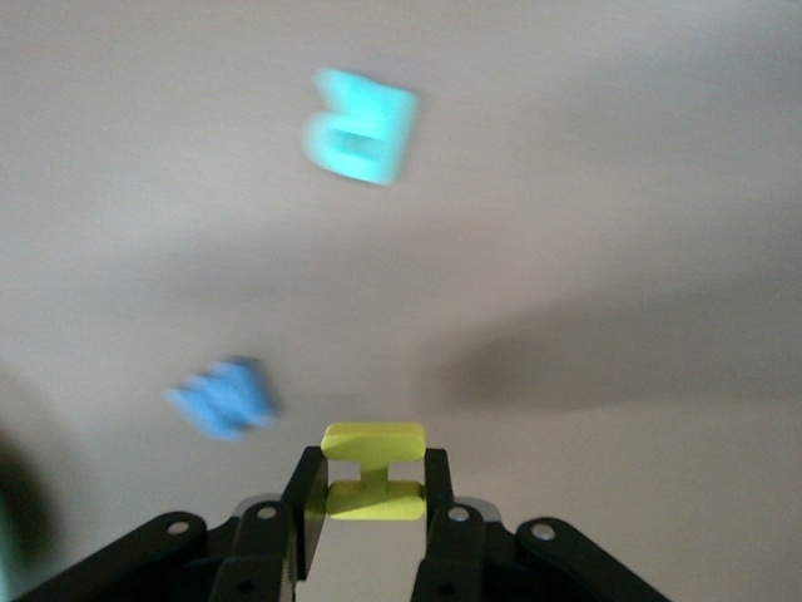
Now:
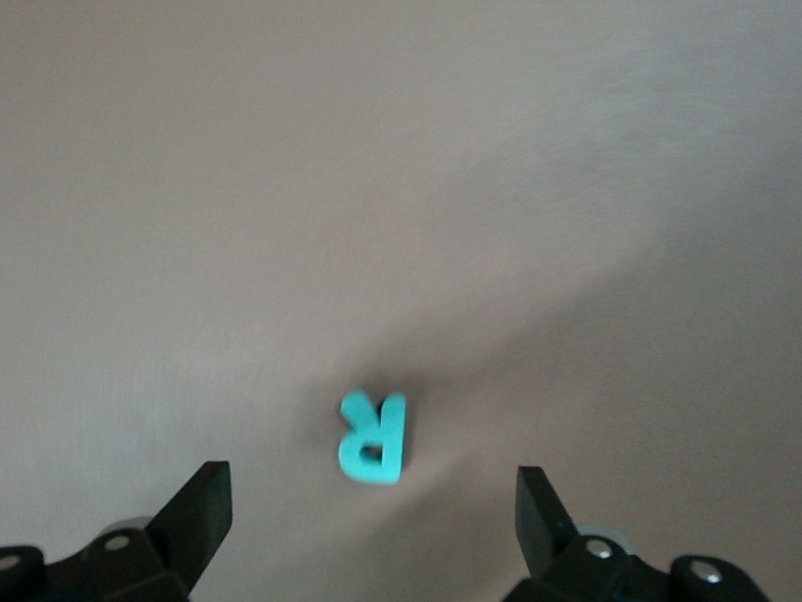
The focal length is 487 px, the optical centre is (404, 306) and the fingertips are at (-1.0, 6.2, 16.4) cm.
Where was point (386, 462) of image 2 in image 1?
[372, 158]
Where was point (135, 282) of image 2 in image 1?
out of view
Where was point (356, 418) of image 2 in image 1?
[350, 101]
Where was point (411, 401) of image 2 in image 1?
[423, 100]
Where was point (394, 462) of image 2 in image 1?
[380, 160]
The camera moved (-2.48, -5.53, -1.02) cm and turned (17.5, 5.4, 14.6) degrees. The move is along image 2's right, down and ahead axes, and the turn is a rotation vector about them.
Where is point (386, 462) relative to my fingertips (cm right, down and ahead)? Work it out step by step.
Match in image 1: (372, 158)
Lens distortion: small
With the camera's turn undone = (372, 158) rotated by (-17.5, -5.4, -14.6) degrees = (311, 327)
Parallax in y = 327 - 462 = -135 px
Pixels from centre = 327 - 306 = 21 px
Depth = (focal length * move down - pixels from centre * move ahead) / parallax = (487 * (-5.53) - 21 * (-1.02)) / (-135) = (-2693.11 - (-21.42)) / (-135) = -2671.69 / (-135) = 19.8 cm
Right of the camera = (x - centre x) * depth / focal length = (386 - 404) * 19.8 / 487 = -0.7 cm
Down from the camera = (y - centre y) * depth / focal length = (462 - 306) * 19.8 / 487 = 6.3 cm
Offset = (right, down, depth) - fingertips = (-0.7, 6.3, 19.8) - (-1.0, 6.2, 16.4) = (0.3, 0.1, 3.4) cm
Would the fingertips close on that exact spot? no
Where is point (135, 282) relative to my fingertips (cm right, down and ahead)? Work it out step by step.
Match in image 1: out of view, so can't triangulate
Depth by eye ≈ 20.1 cm
Right of the camera = (x - centre x) * depth / focal length = (135 - 404) * 20.1 / 487 = -11.1 cm
Down from the camera = (y - centre y) * depth / focal length = (282 - 306) * 20.1 / 487 = -1.0 cm
Offset = (right, down, depth) - fingertips = (-11.1, -1.0, 20.1) - (-1.0, 6.2, 16.4) = (-10.1, -7.2, 3.7) cm
Would the fingertips close on that exact spot? no
